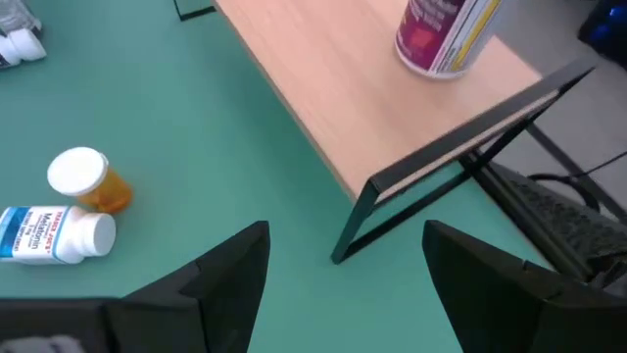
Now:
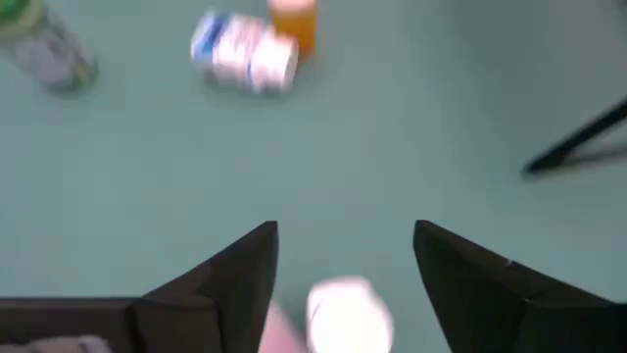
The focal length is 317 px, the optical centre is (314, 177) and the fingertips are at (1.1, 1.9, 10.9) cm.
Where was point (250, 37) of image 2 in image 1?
[49, 226]
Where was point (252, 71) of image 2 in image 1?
[59, 255]
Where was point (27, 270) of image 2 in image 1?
out of view
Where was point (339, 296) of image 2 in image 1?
out of view
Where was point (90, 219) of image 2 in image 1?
out of view
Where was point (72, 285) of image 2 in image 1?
out of view
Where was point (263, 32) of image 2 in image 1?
[63, 215]
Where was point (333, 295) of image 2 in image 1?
out of view
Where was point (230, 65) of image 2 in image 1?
[35, 257]
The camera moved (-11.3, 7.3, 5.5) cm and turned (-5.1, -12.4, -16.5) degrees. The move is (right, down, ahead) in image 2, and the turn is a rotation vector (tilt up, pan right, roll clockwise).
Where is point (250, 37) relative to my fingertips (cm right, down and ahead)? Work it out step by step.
In image 1: (49, 226)
Lens distortion: small
With the camera's turn undone = (49, 226) rotated by (5.1, 12.4, 16.5) degrees = (150, 135)
Shift in x = 150 - 250 = -100 px
Pixels from centre = 150 - 314 = -164 px
Depth = (focal length × move right - pixels from centre × move ahead) / shift = (317 × (-11.3) - (-164) × 5.5) / (-100) = (-3582.1 - (-902)) / (-100) = -2680.1 / (-100) = 26.8 cm
Right of the camera = (x - centre x) × depth / focal length = (250 - 314) × 26.8 / 317 = -5.4 cm
Down from the camera = (y - centre y) × depth / focal length = (37 - 177) × 26.8 / 317 = -11.8 cm
From the fingertips = (right, down, depth) - fingertips = (-5.4, -11.8, 26.8) - (1.1, 1.9, 10.9) = (-6.5, -13.7, 15.9) cm
Between the fingers? no
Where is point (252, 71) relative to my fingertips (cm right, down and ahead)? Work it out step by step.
In image 1: (59, 255)
Lens distortion: small
With the camera's turn undone = (59, 255) rotated by (5.1, 12.4, 16.5) degrees = (152, 162)
Shift in x = 152 - 252 = -100 px
Pixels from centre = 152 - 314 = -162 px
Depth = (focal length × move right - pixels from centre × move ahead) / shift = (317 × (-11.3) - (-162) × 5.5) / (-100) = (-3582.1 - (-891)) / (-100) = -2691.1 / (-100) = 26.9 cm
Right of the camera = (x - centre x) × depth / focal length = (252 - 314) × 26.9 / 317 = -5.3 cm
Down from the camera = (y - centre y) × depth / focal length = (71 - 177) × 26.9 / 317 = -9.0 cm
From the fingertips = (right, down, depth) - fingertips = (-5.3, -9.0, 26.9) - (1.1, 1.9, 10.9) = (-6.4, -10.9, 16.0) cm
Between the fingers? no
